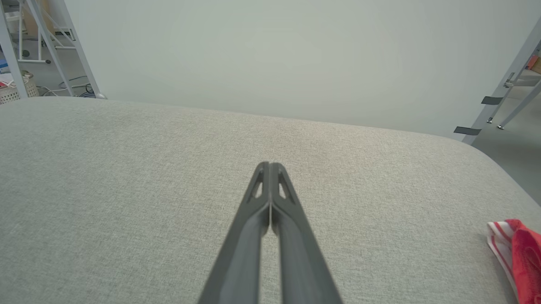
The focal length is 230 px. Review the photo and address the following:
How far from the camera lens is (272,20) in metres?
0.53

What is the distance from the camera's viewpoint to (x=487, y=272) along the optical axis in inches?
8.83

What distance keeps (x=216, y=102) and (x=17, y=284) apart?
1.934ft

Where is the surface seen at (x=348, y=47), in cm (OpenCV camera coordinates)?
(18.9, -25.4, 54.4)

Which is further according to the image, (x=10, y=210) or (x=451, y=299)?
(x=10, y=210)

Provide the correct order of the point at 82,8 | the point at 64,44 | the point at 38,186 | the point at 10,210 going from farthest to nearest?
the point at 64,44 > the point at 82,8 > the point at 38,186 > the point at 10,210

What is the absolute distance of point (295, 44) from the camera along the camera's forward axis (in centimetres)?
56.0

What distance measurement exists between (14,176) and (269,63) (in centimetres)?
54.4

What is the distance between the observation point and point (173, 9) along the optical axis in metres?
0.55

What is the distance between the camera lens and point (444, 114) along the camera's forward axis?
60.4 centimetres

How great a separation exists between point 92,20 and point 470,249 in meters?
0.95

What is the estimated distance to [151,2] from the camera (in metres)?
0.55

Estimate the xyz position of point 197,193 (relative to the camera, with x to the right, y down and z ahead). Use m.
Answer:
(-0.089, 0.050, 0.271)

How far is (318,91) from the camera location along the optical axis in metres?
0.62

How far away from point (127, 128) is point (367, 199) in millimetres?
393

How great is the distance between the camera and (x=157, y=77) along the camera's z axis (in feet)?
2.24

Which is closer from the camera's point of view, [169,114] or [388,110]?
[169,114]
